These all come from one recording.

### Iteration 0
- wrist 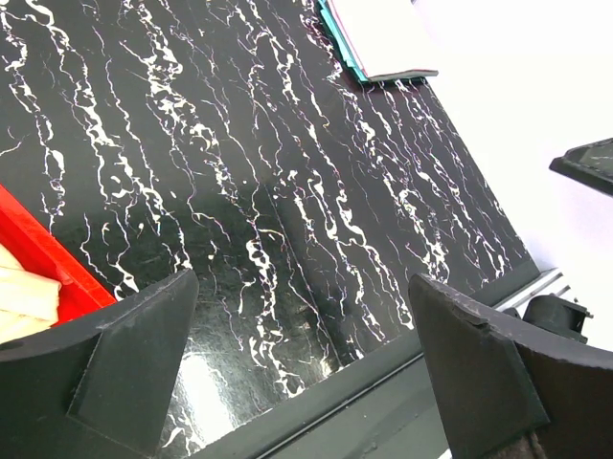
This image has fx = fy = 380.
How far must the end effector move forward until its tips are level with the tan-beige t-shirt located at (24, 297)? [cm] 9.2cm

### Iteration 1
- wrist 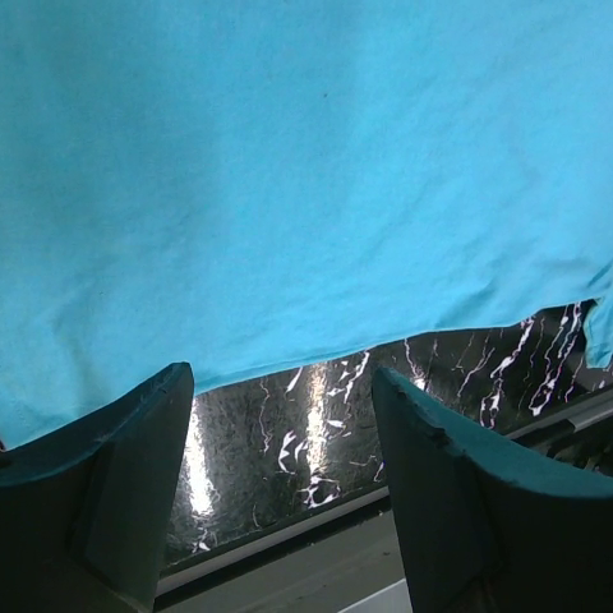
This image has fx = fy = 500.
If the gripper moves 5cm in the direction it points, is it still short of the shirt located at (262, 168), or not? yes

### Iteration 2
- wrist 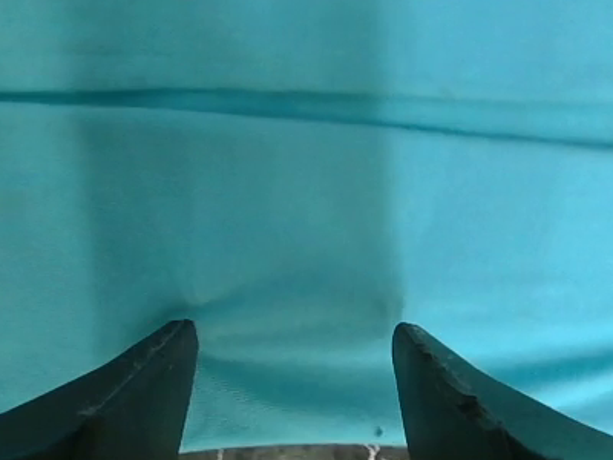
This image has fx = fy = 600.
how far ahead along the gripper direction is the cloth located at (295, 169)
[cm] 2.7cm
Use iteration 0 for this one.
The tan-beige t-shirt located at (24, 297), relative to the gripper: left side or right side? left
